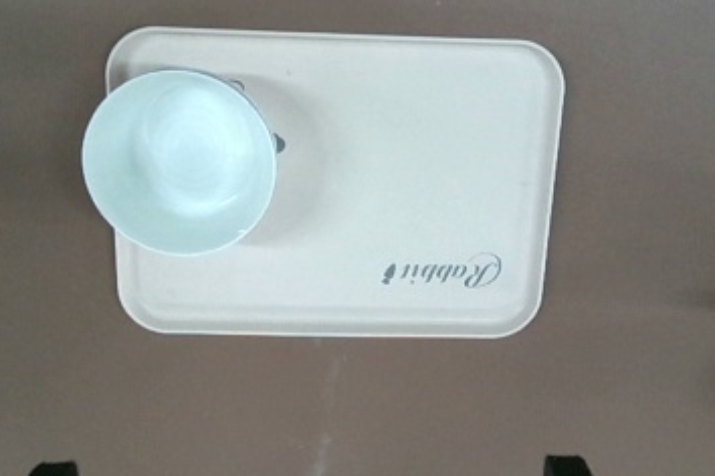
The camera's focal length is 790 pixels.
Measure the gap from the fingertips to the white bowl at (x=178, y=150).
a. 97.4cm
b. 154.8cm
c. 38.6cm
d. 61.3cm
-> c. 38.6cm
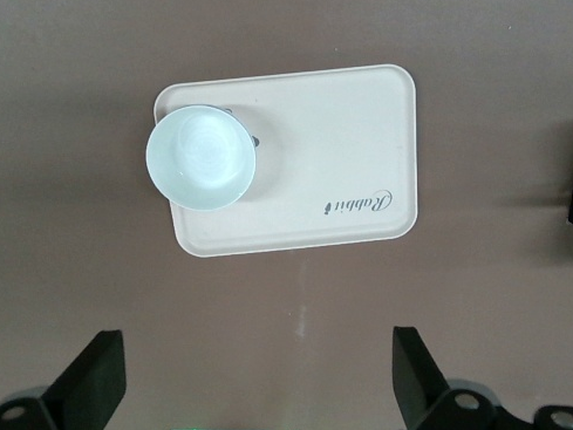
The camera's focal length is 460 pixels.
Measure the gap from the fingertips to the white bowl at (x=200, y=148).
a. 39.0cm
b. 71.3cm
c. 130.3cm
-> a. 39.0cm
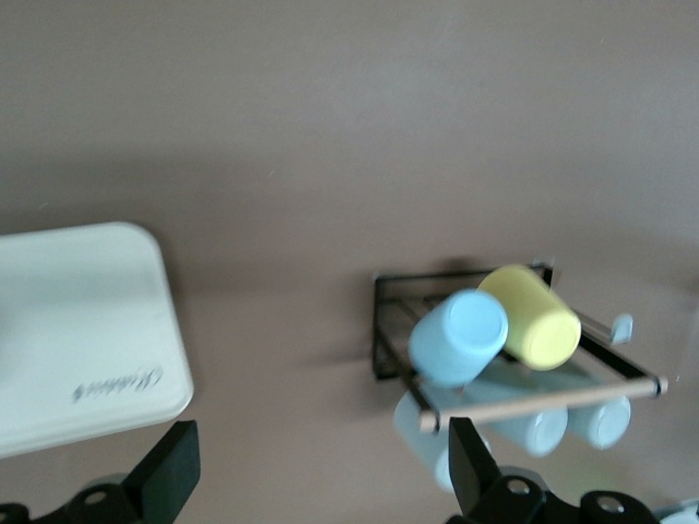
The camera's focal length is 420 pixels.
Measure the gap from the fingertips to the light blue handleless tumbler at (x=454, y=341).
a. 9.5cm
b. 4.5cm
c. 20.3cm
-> c. 20.3cm
